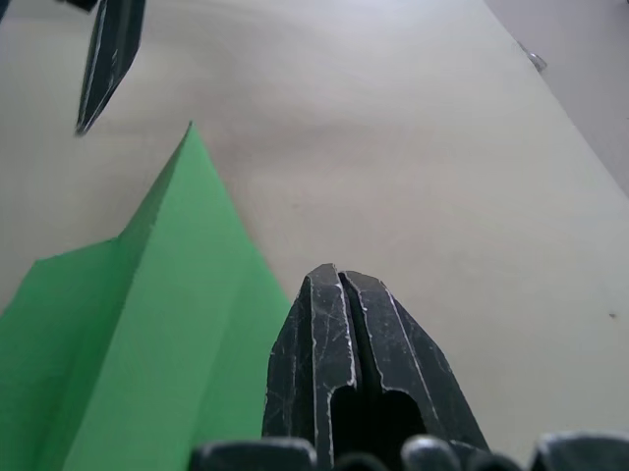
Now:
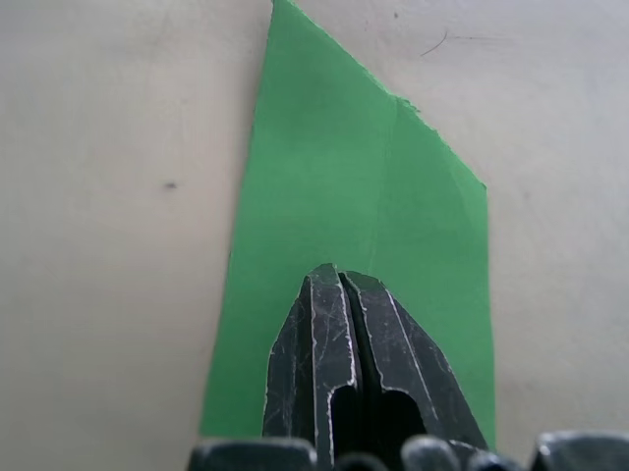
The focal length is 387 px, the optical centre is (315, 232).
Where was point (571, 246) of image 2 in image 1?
[427, 283]
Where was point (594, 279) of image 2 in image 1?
[442, 301]
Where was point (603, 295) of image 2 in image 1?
[448, 310]
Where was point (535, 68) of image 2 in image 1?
[397, 172]
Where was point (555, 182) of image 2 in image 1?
[415, 244]
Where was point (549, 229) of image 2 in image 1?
[414, 273]
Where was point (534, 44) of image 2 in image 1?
[395, 157]
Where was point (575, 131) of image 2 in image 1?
[424, 211]
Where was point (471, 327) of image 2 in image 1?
hidden
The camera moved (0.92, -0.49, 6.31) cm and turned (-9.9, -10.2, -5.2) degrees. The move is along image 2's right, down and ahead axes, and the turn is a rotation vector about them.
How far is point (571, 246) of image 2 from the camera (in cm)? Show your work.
Same point in image 1: (427, 283)
Lens distortion: small
With the camera's turn undone = (427, 283) rotated by (9.9, 10.2, 5.2) degrees = (503, 231)
Disparity in x = 503 - 571 = -68 px
Pixels from centre = 503 - 315 = 188 px
Depth = (focal length * move right - pixels from centre * move ahead) / disparity = (387 * 0.92 - 188 * 6.31) / (-68) = (356.04 - 1186.28) / (-68) = -830.24 / (-68) = 12.2 cm
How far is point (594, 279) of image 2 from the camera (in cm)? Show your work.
Same point in image 1: (442, 301)
Lens distortion: small
With the camera's turn undone = (442, 301) rotated by (9.9, 10.2, 5.2) degrees = (516, 251)
Disparity in x = 516 - 594 = -78 px
Pixels from centre = 516 - 315 = 201 px
Depth = (focal length * move right - pixels from centre * move ahead) / disparity = (387 * 0.92 - 201 * 6.31) / (-78) = (356.04 - 1268.31) / (-78) = -912.27 / (-78) = 11.7 cm
